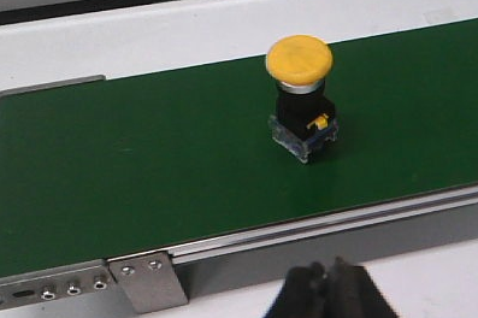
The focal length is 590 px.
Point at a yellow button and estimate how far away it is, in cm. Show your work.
Location: (299, 60)
Opposite edges: (266, 60), (332, 60)
Span in pixels = 332 − 266 = 66 px
True span ≈ 3.8 cm
Depth = focal length × true span ÷ span in pixels = 590 × 3.8 ÷ 66 = 34.0 cm
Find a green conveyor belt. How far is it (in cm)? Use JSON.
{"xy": [152, 160], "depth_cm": 38.7}
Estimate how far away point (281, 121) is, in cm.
36.9
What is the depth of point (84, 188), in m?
0.373
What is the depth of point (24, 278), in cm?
33.4
